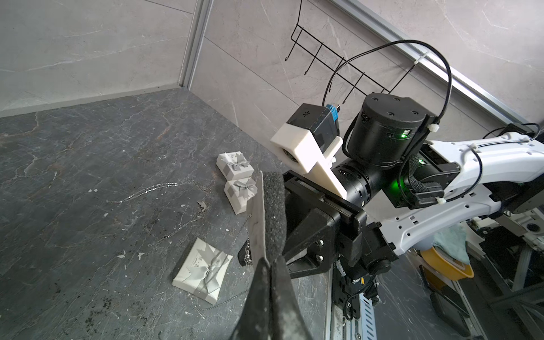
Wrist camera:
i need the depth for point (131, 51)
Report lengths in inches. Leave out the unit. 20.8
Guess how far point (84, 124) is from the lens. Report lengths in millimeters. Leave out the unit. 415
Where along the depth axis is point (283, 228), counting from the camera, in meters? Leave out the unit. 0.088
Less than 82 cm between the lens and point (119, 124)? yes
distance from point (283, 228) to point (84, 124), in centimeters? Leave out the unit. 53.9
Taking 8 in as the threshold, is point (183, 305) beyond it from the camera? yes
